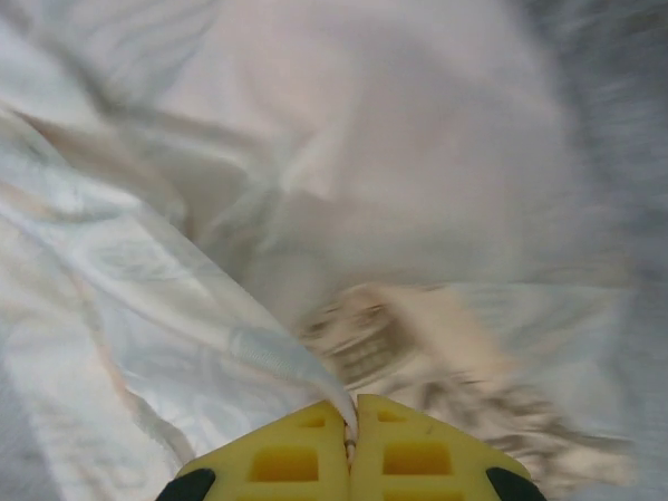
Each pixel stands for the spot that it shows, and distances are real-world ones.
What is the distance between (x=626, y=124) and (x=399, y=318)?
0.387ft

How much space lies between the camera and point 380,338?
6.90 inches

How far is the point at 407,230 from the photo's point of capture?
0.587ft

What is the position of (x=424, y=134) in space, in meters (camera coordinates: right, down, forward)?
(0.037, -0.047, 0.176)

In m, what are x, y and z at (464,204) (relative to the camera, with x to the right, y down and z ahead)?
(0.053, -0.019, 0.176)

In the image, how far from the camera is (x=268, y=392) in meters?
0.163

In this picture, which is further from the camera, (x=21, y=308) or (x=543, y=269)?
(x=21, y=308)

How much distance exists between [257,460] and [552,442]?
156 mm

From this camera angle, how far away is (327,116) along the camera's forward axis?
0.180 metres

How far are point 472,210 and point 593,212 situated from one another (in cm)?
4.8

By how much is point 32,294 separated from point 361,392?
152 mm

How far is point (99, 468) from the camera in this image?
0.198 metres

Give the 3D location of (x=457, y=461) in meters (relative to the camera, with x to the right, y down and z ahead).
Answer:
(0.019, 0.032, 0.064)

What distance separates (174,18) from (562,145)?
0.551ft

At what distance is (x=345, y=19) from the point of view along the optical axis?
0.177m

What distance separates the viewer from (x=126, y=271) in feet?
0.578

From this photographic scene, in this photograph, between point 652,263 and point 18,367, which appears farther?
point 18,367

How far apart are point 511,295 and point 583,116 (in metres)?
0.076

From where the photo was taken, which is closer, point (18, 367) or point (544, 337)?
point (544, 337)

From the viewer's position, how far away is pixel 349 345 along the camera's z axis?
17.7 cm

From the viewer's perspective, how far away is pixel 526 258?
17.4 cm
